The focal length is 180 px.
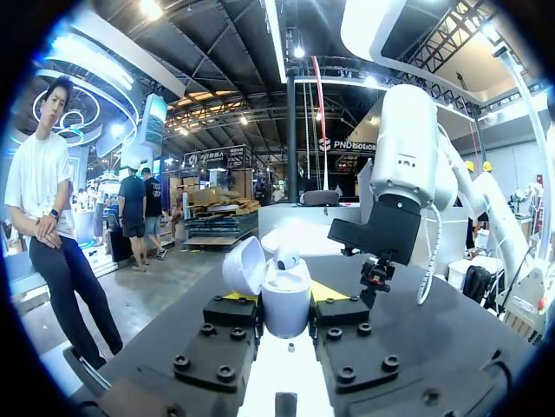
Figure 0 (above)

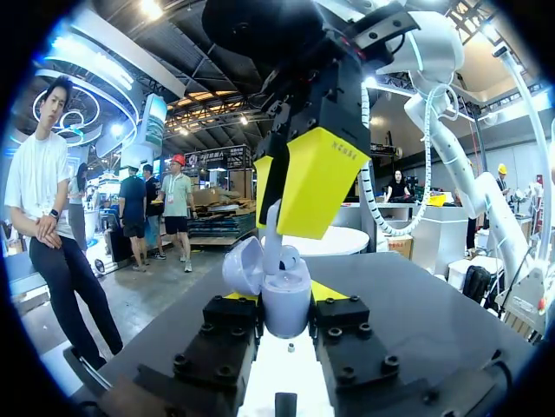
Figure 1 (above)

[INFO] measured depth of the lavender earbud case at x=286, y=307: 0.3 ft
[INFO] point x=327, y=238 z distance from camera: 3.3 ft
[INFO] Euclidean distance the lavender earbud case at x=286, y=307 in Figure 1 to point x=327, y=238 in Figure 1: 3.2 ft
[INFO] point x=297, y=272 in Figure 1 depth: 0.3 ft
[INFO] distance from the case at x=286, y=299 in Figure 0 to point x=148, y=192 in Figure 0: 9.1 ft
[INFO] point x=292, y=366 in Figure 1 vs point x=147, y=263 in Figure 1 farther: point x=147, y=263 in Figure 1
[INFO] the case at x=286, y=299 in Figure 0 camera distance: 0.3 ft
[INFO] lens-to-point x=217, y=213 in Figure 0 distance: 9.9 ft
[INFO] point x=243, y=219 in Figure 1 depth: 10.0 ft
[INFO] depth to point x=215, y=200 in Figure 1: 10.1 ft
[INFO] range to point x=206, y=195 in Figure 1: 10.0 ft
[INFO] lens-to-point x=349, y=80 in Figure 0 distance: 8.2 ft
